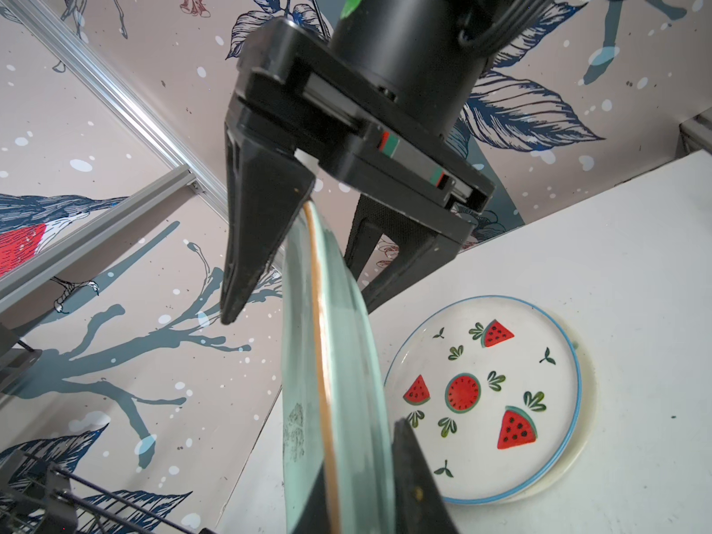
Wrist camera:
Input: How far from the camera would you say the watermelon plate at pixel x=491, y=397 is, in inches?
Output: 11.3 inches.
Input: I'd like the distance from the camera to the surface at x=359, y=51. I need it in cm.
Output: 9.4 centimetres.
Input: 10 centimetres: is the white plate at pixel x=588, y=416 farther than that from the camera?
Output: Yes.
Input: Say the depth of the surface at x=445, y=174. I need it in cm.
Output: 10.9 centimetres.
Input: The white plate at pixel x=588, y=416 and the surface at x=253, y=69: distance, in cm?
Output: 29.3 centimetres.
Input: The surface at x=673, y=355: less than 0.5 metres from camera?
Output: Yes.
